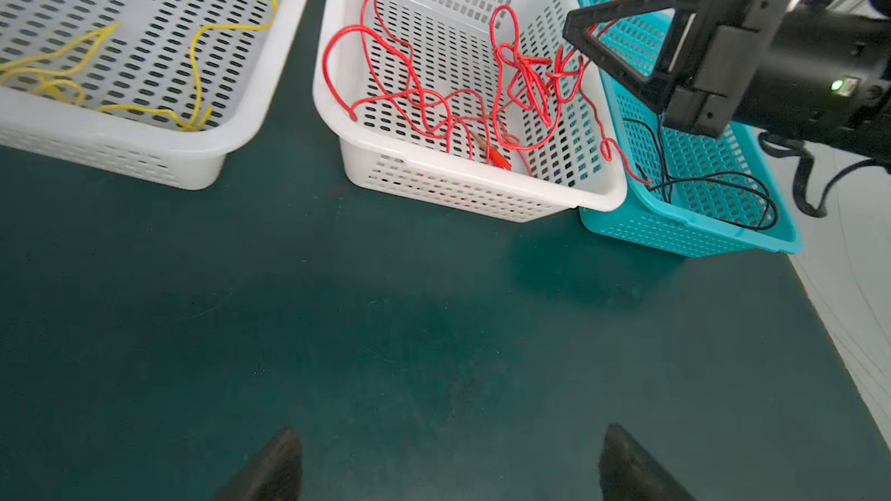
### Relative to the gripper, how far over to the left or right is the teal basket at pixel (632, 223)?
19.7cm to the right

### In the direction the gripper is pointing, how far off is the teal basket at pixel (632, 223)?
29.7cm

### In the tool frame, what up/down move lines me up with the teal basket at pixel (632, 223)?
7.6cm down

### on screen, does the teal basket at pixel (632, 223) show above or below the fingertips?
above

